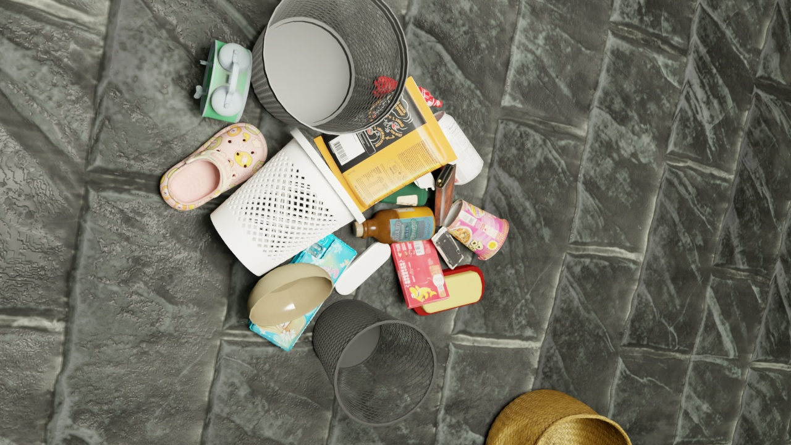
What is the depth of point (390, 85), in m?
1.065
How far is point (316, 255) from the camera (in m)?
1.040
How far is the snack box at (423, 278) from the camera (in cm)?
113.0
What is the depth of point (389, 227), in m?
1.065
